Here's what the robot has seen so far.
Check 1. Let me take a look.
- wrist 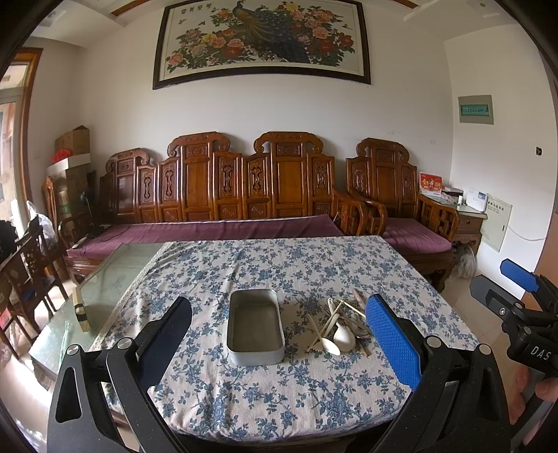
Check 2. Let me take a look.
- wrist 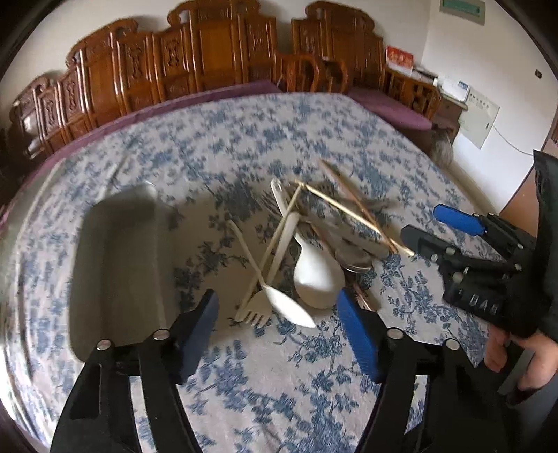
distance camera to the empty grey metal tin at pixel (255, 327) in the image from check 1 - 504 millimetres
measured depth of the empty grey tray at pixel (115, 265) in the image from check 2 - 217 millimetres
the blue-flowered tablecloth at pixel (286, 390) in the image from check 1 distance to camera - 343 millimetres
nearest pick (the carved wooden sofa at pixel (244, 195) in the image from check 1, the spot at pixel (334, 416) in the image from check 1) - the spot at pixel (334, 416) in the image from check 1
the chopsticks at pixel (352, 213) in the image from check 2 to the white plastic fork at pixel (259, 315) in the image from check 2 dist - 174 millimetres
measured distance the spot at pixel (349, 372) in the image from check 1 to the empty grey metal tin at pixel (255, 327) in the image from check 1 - 255 millimetres
